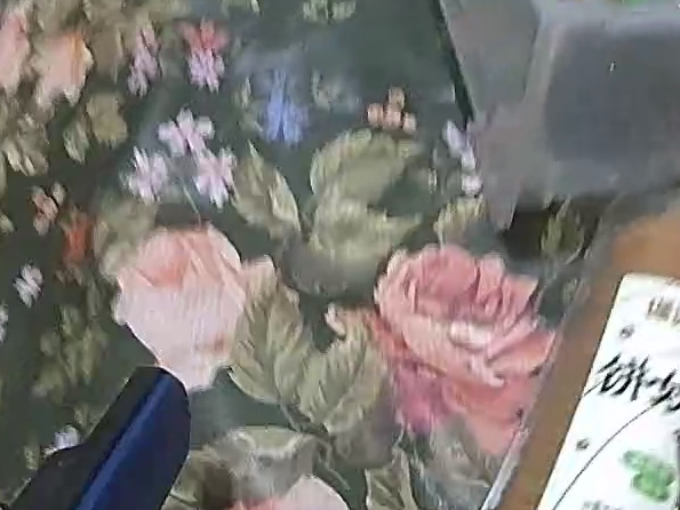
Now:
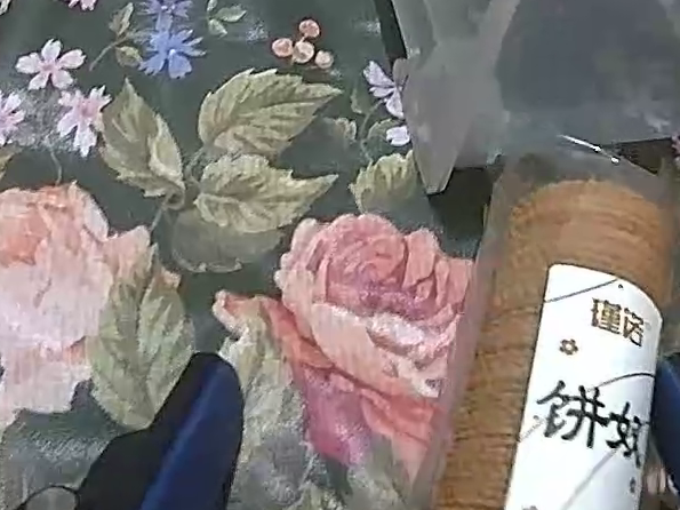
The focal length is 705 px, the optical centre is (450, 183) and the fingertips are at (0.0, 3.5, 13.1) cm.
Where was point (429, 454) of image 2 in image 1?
[495, 426]
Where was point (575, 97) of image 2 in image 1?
[615, 148]
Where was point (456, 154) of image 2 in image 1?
[516, 198]
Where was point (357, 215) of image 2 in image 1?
[438, 246]
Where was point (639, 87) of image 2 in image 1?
[674, 135]
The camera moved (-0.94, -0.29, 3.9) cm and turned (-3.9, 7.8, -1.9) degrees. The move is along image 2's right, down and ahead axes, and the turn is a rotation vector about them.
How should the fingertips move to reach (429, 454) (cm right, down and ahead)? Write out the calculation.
Same point in image 1: (495, 426)
Lens distortion: noticeable, but triangulation still works here
Corrected for the turn = (495, 426) rotated by (3.9, -7.8, 1.9) degrees = (392, 373)
Disparity in y = 373 - 454 = -81 px
Pixels from centre = 373 - 183 = 190 px
Depth = (focal length × move down - pixels from centre × move ahead) / disparity = (705 × (-0.29) - 190 × 3.9) / (-81) = (-204.45 - 741) / (-81) = -945.45 / (-81) = 11.7 cm
Right of the camera ≈ -0.4 cm
Down from the camera ≈ 4.7 cm
Offset = (right, down, depth) - fingertips = (-0.4, 4.7, 11.7) - (0.0, 3.5, 13.1) = (-0.4, 1.2, -1.4) cm
Would closing now pinch that exact spot? yes
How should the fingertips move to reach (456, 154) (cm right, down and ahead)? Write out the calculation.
Same point in image 1: (516, 198)
Lens distortion: small
Corrected for the turn = (516, 198) rotated by (3.9, -7.8, 1.9) degrees = (420, 151)
Disparity in x = 420 - 456 = -36 px
Pixels from centre = 420 - 450 = -30 px
Depth = (focal length × move right - pixels from centre × move ahead) / disparity = (705 × (-0.94) - (-30) × 3.9) / (-36) = (-662.7 - (-117)) / (-36) = -545.7 / (-36) = 15.2 cm
Right of the camera = (x - centre x) × depth / focal length = (456 - 450) × 15.2 / 705 = 0.1 cm
Down from the camera = (y - centre y) × depth / focal length = (154 - 183) × 15.2 / 705 = -0.6 cm
Offset = (right, down, depth) - fingertips = (0.1, -0.6, 15.2) - (0.0, 3.5, 13.1) = (0.1, -4.1, 2.1) cm
Would closing now pinch that exact spot? no
